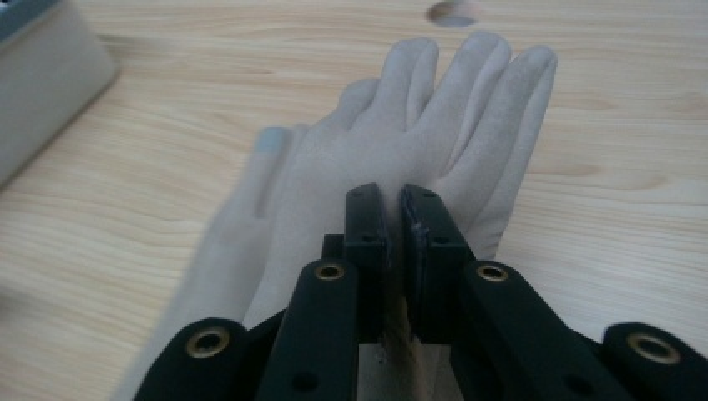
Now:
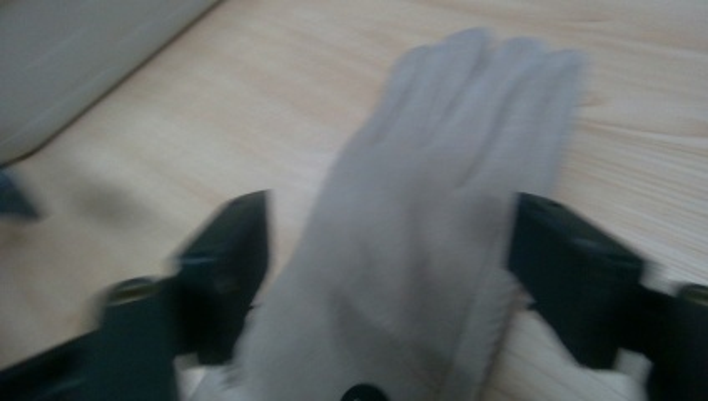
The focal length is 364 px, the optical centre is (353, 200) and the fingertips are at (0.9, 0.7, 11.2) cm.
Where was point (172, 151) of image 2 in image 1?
[53, 243]
